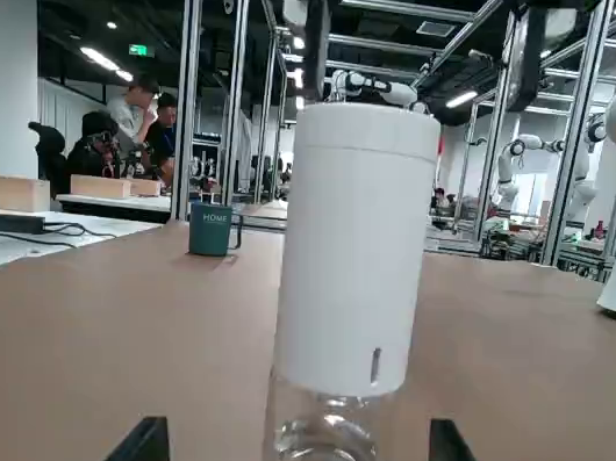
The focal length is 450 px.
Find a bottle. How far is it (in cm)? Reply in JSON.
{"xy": [366, 158], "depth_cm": 15.8}
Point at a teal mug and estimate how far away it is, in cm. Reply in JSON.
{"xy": [209, 220], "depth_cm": 85.5}
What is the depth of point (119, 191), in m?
2.167
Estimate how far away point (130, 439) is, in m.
0.123
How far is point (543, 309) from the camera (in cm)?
74.8
